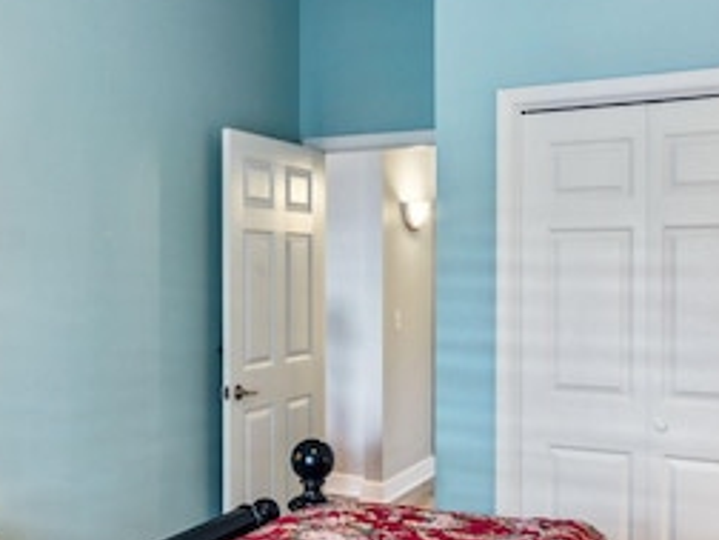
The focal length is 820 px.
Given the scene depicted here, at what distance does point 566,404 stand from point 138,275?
64.4 inches

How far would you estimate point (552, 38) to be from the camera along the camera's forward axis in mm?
2954

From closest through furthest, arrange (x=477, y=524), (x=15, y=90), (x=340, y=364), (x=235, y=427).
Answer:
(x=477, y=524), (x=15, y=90), (x=235, y=427), (x=340, y=364)

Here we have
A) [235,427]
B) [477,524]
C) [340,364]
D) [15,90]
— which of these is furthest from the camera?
[340,364]

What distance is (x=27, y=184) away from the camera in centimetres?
261

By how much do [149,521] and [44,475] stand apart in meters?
0.60

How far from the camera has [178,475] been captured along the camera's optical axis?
3.28 m

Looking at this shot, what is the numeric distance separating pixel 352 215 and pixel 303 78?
105 centimetres

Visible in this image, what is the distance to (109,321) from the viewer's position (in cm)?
294

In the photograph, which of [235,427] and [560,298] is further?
[235,427]

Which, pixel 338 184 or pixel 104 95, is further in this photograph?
pixel 338 184

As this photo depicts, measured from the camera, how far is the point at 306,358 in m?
3.99

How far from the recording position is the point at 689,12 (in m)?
2.77

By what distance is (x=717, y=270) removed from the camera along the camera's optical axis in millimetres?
2730

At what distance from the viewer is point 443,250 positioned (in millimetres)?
3084

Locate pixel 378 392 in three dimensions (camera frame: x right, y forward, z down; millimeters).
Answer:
(100, 4866, 732)

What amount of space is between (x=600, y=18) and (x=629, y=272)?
2.87ft

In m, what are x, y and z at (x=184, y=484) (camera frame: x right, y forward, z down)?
(-0.72, 3.31, 0.88)

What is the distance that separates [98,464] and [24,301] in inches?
26.6

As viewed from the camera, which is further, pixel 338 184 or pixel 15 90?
pixel 338 184

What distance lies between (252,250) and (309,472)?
5.49ft

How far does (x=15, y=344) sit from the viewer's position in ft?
8.33

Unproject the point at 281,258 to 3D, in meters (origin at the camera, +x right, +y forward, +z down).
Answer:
(-0.37, 3.77, -0.05)
